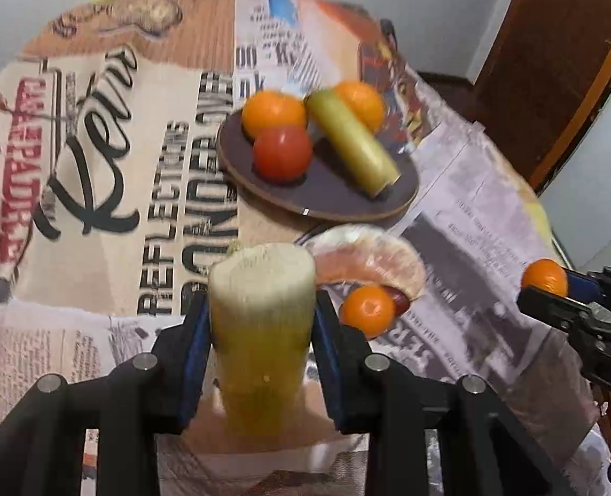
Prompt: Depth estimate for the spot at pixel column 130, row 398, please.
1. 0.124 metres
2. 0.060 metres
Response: 2. 0.060 metres

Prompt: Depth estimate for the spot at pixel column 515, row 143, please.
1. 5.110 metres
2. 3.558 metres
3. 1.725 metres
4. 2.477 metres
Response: 3. 1.725 metres

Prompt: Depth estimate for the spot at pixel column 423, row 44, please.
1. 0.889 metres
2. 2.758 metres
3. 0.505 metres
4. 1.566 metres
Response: 4. 1.566 metres

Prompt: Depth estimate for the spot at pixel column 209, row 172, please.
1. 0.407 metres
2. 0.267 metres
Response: 2. 0.267 metres

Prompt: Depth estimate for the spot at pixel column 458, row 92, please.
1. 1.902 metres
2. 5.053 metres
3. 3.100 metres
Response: 1. 1.902 metres

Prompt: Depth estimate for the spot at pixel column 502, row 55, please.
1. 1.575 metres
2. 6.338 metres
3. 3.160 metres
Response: 1. 1.575 metres

